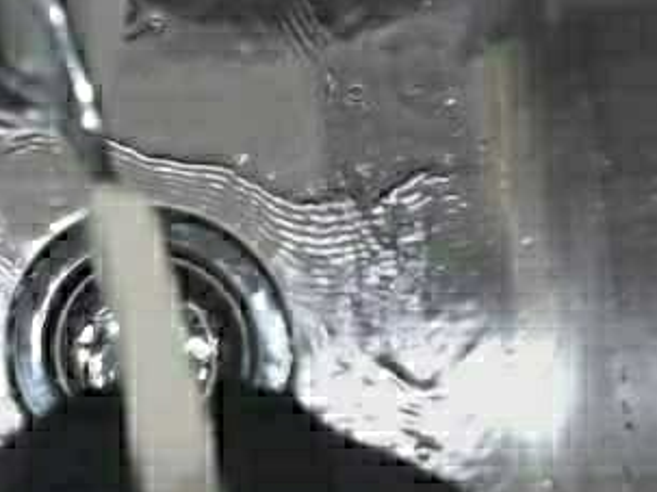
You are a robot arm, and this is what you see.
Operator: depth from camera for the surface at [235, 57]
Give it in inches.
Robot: 21.1
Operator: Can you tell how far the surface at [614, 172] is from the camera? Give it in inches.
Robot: 21.8
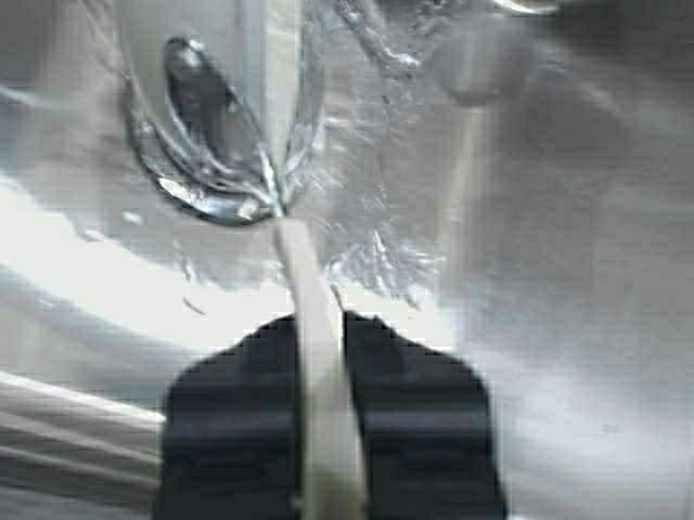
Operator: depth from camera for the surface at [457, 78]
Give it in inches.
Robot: 16.9
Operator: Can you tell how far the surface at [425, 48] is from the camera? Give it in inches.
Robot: 17.0
